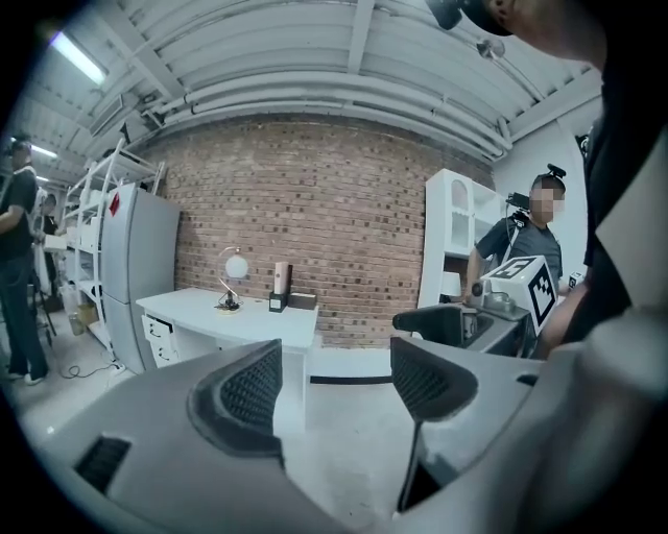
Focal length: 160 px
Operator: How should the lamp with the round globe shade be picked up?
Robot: Gently, by its base or stem
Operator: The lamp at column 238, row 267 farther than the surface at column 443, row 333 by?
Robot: 0.634 metres
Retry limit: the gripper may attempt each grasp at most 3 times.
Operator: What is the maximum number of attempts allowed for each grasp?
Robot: Each grasp may be attempted at most 3 times.
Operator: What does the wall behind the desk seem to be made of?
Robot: Brick
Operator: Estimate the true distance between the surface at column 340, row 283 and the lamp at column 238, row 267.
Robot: 0.741 metres
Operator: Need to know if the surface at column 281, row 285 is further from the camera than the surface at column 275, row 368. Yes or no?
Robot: yes
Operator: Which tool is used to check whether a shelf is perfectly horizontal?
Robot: A spirit level
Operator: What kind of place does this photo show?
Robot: It shows an indoor room or workspace with a white desk and a fridge, where people are standing around.
